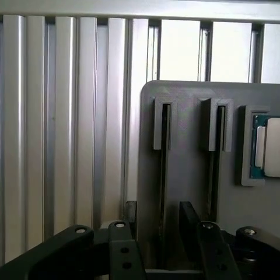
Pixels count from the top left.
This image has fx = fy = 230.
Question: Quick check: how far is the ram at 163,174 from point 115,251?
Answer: 0.093 metres

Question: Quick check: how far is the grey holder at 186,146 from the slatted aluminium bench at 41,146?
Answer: 0.114 metres

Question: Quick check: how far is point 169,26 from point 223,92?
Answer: 0.066 metres

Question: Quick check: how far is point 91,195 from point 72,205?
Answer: 0.018 metres

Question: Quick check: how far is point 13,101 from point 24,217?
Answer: 0.094 metres

